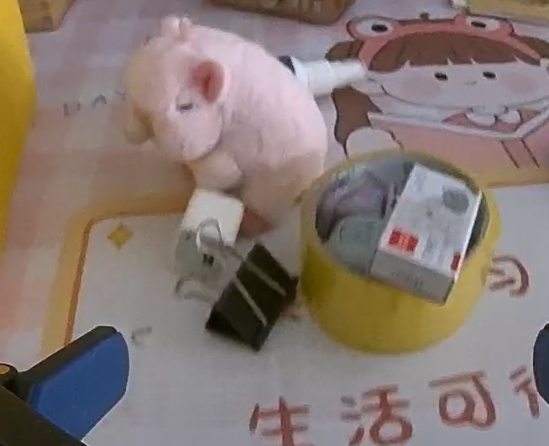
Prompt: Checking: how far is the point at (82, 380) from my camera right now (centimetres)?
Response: 12.1 cm

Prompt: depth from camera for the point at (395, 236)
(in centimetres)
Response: 21.9 cm

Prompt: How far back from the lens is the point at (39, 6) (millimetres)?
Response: 472 mm

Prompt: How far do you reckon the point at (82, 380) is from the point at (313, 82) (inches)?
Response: 11.3 in

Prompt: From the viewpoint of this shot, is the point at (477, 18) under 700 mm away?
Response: yes

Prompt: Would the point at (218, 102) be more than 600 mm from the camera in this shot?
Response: no

